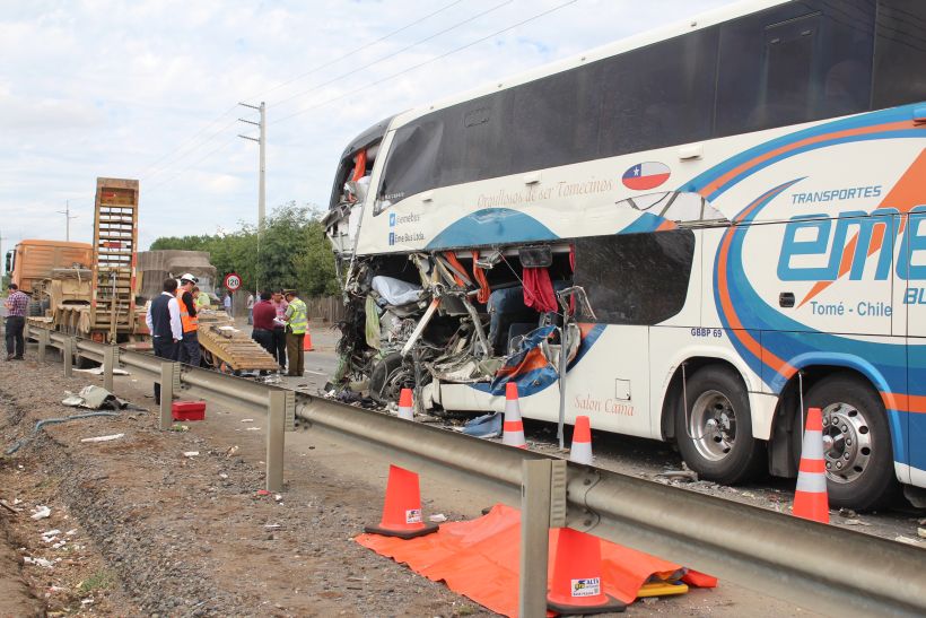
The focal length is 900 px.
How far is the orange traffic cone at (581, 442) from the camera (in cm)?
562.1
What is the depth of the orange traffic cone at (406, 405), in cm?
703.7
